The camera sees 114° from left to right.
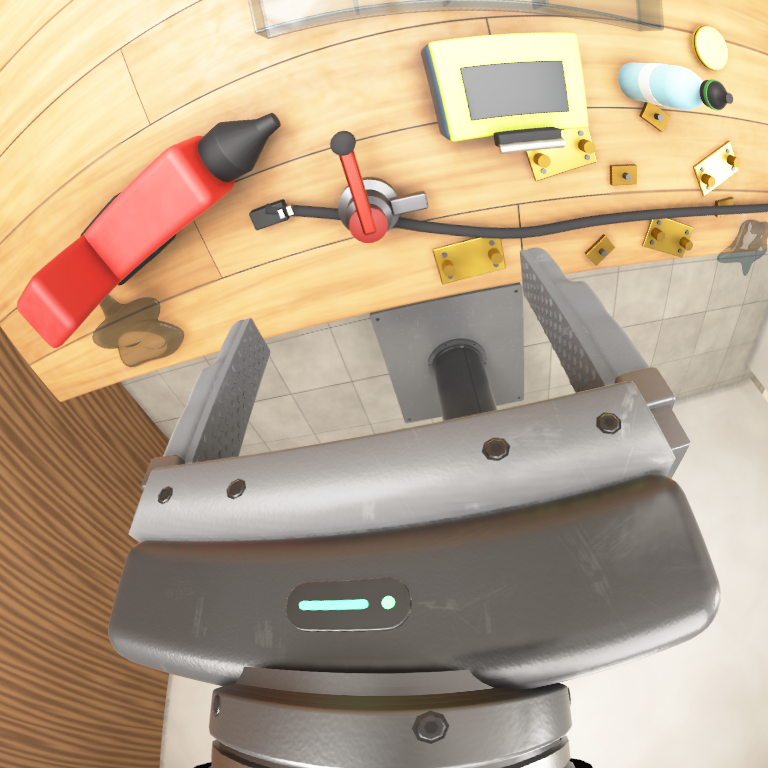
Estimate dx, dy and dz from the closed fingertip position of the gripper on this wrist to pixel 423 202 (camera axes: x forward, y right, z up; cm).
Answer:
(28.3, 4.8, 18.9)

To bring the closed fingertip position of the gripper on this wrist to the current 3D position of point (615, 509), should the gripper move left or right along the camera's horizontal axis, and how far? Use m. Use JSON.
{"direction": "right", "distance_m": 0.034}

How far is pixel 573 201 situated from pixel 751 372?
249.6 cm

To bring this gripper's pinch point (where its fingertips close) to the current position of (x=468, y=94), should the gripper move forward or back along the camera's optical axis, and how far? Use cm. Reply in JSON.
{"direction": "forward", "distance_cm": 17.3}

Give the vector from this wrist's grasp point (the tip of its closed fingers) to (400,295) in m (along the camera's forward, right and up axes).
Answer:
(0.419, 0.025, 0.101)

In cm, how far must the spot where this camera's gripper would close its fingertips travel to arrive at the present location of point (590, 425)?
10.6

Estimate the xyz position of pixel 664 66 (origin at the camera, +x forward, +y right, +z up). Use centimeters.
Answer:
(24.6, 31.9, 36.1)

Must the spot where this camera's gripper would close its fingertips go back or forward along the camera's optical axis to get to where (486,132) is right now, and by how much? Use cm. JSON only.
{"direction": "forward", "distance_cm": 20.4}

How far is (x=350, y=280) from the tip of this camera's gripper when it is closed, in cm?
42.0

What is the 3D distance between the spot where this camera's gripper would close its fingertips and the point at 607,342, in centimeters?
8.8

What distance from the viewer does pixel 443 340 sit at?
1.19 metres

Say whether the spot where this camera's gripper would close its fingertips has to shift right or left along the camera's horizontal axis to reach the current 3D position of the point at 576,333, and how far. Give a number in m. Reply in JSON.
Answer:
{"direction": "right", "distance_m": 0.052}

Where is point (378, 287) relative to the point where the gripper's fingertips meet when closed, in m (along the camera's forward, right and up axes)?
(0.409, -0.008, 0.110)

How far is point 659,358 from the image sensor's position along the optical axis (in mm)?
1637

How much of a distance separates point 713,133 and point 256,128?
65.9cm

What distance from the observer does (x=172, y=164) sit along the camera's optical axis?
1.063ft

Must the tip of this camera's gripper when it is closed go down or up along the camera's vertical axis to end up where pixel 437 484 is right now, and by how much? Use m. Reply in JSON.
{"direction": "down", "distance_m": 0.049}

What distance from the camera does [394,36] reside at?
1.045ft

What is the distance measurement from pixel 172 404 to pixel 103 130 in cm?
166.3

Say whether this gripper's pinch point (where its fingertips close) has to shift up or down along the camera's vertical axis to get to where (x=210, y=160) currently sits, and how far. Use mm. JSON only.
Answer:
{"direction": "up", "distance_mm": 219}
